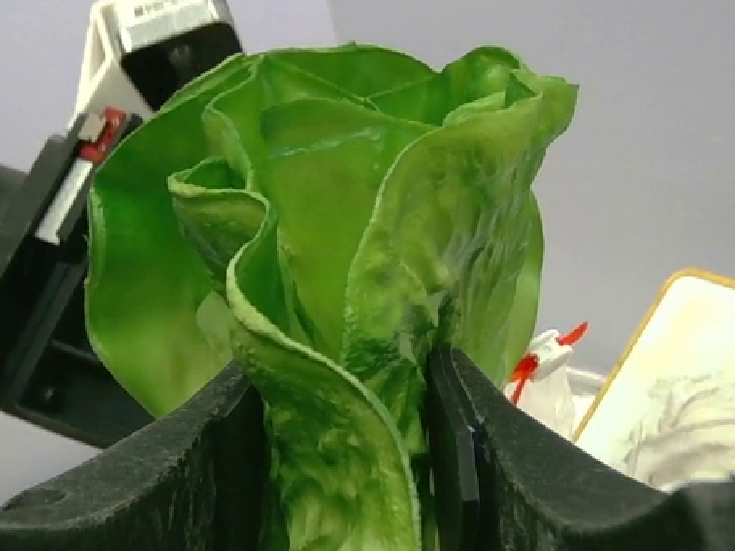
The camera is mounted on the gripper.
Q: I want to know how far pixel column 408, row 84 is from the camera. (in inches) Number only.
A: 6.5
Q: What distance is pixel column 395, row 540 from the camera at in inches? Number only.
A: 3.8
Q: How far does pixel column 629, row 26 lie from the point of view of this shot in inches? Number only.
A: 23.1
Q: Distance of pixel column 323, row 129 from the lens in inches? Number only.
A: 5.6
Q: Is the gap between the camera and pixel column 353, row 157 smaller than 8.4 inches?
A: yes
Q: Tell me the distance from the viewpoint to pixel column 568, row 316. (in inches) Number only.
A: 30.1
